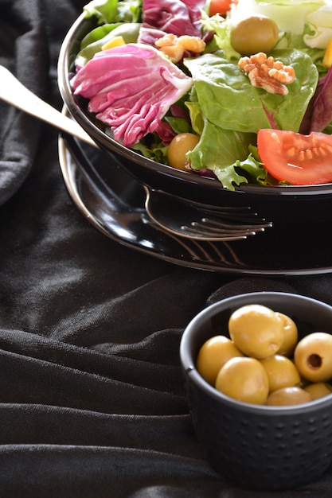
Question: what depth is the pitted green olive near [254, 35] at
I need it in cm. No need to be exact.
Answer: ~55 cm

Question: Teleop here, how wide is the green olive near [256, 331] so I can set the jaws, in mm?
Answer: ~21 mm

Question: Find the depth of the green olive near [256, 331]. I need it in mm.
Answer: ~430 mm

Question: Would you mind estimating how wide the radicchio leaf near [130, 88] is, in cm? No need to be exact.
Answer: ~6 cm

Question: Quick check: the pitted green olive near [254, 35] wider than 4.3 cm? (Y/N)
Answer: N

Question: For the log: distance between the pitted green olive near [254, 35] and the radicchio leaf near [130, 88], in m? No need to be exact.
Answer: ~0.07 m

